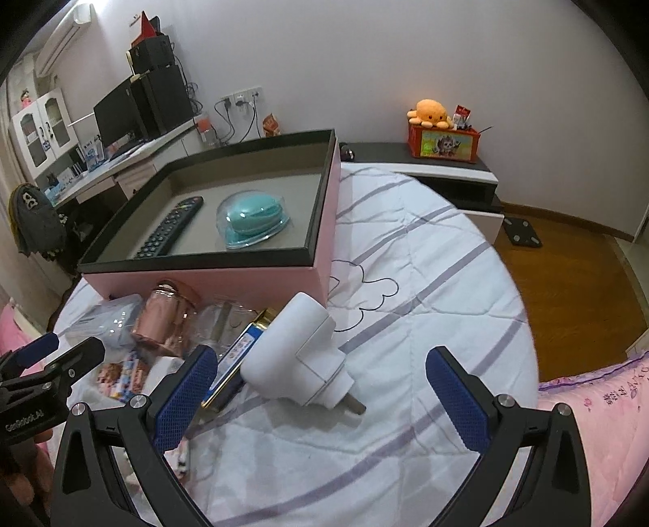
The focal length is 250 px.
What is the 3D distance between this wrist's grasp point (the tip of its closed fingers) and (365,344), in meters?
0.04

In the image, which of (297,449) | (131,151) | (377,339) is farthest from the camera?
(131,151)

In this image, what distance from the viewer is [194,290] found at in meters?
0.18

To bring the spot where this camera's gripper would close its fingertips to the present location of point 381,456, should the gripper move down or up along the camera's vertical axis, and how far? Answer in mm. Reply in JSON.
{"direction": "down", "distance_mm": 60}

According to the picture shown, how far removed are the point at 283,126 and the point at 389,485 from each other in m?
1.44

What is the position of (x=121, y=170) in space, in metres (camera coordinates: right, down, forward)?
(-0.964, -0.522, 0.844)

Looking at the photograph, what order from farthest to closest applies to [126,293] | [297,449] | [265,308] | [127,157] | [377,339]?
[127,157]
[126,293]
[265,308]
[377,339]
[297,449]

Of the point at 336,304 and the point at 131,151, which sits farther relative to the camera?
the point at 131,151

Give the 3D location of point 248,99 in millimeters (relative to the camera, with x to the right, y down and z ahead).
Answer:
(-383, -957, 1053)

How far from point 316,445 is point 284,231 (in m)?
0.19

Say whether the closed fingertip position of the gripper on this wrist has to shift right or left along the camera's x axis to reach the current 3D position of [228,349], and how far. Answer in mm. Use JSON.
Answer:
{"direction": "left", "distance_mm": 59}

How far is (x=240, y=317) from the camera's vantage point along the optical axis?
6.84 inches

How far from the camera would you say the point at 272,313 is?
16.3cm

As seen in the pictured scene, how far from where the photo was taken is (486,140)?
1004mm

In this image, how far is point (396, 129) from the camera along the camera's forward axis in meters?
1.10

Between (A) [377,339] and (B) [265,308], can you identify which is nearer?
(A) [377,339]

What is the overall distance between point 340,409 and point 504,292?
154 mm

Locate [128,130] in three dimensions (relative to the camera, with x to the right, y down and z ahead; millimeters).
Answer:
(-1209, -932, 1017)

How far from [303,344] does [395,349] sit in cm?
6.7

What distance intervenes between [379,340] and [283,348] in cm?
7.0

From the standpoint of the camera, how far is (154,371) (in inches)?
5.35

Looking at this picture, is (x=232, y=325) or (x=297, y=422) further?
(x=232, y=325)

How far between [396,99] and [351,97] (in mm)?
225

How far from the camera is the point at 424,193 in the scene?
256mm

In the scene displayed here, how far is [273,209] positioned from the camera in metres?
0.23

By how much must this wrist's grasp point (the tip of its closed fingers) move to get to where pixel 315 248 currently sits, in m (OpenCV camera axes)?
(-0.004, -0.054, 0.020)

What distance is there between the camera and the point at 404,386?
133mm
